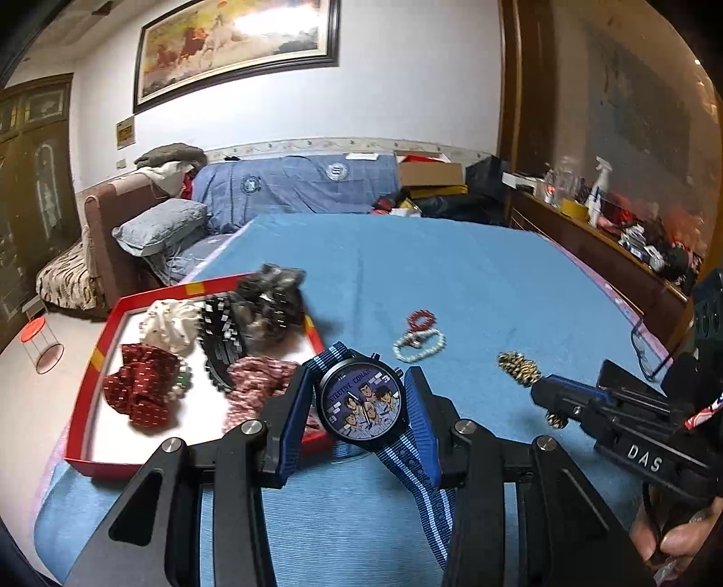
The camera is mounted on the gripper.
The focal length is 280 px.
depth at the white scrunchie at 169,318: 26.0 centimeters
the black comb clip at 222,334 range from camera: 24.2 centimeters
sensor-to-cartoon-face watch at 363,402 distance: 11.2 centimeters
lens-to-pillow at 163,225 distance: 124.6 centimeters
the surface at 453,127 z distance from camera: 156.8 centimeters
